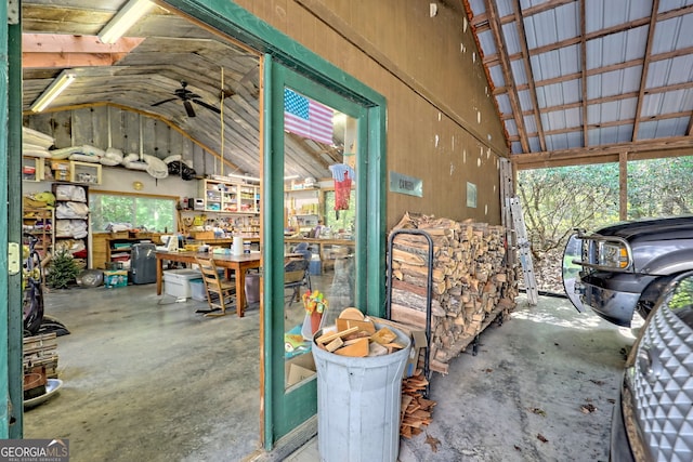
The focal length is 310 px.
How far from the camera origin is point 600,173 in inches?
314

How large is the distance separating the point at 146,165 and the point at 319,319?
28.2ft

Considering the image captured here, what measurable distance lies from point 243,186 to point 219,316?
7.56 m

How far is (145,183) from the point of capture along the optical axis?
885 centimetres

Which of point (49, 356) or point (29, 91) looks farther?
point (29, 91)

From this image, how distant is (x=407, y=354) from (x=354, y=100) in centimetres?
199

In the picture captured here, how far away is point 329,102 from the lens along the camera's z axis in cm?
233

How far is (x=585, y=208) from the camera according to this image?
26.4ft

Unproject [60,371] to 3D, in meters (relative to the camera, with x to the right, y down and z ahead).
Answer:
(-2.63, 1.29, 2.83)

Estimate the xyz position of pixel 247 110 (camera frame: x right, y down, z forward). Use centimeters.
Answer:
(-267, -324, 832)

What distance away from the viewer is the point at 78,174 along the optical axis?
7320mm

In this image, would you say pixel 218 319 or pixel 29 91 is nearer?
pixel 218 319

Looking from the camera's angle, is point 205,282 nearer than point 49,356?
No

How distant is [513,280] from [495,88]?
3886 millimetres

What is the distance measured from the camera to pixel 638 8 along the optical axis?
14.6 ft

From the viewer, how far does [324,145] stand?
2.53 m

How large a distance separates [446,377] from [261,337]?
1942 mm

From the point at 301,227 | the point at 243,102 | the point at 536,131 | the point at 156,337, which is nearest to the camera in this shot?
the point at 301,227

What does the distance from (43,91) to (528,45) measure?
28.9ft

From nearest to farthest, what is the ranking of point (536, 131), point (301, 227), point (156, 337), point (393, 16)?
point (301, 227) < point (393, 16) < point (156, 337) < point (536, 131)

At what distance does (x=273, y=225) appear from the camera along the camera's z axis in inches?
73.9

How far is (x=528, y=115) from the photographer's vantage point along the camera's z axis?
6.32m

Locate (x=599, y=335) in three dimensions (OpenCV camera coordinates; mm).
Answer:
(3243, 1347, 3955)
